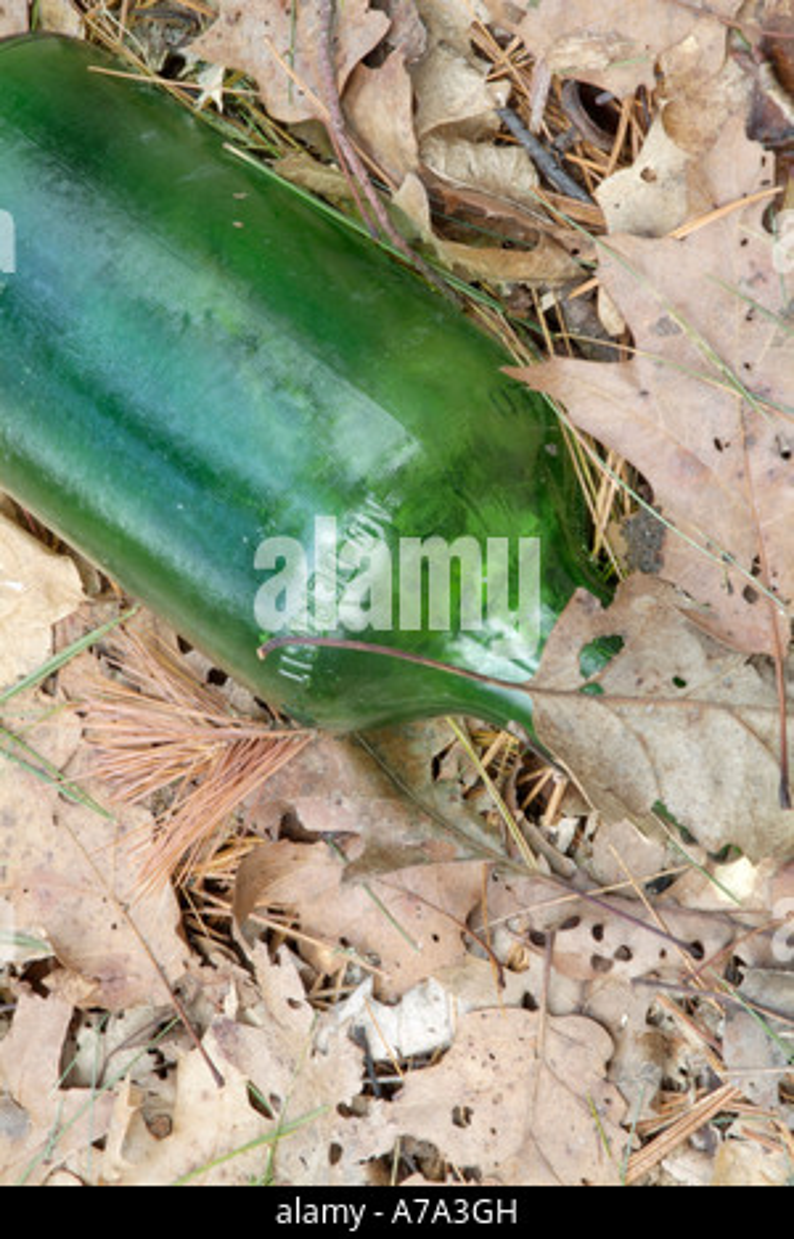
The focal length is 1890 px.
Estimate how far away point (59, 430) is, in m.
0.465
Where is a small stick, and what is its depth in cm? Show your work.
Position in the image: (543, 157)
Edges: (498, 109), (588, 205)
Apparent span = √((588 - 498)² + (205 - 109)²) = 132 px
Physical span ≈ 3.4 cm
Distance from the camera = focal length · physical span / apparent span = 1890 · 3.4 / 132 = 48.7 cm
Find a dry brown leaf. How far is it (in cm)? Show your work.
Position in the image: (512, 1102)
Edges: (350, 1123), (620, 1100)
Apparent span = √((620 - 350)² + (1123 - 1100)²) = 271 px
Physical span ≈ 7.4 cm
Distance from the camera = focal length · physical span / apparent span = 1890 · 7.4 / 271 = 51.6 cm
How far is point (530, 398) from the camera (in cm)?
47.8
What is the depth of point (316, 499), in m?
0.449
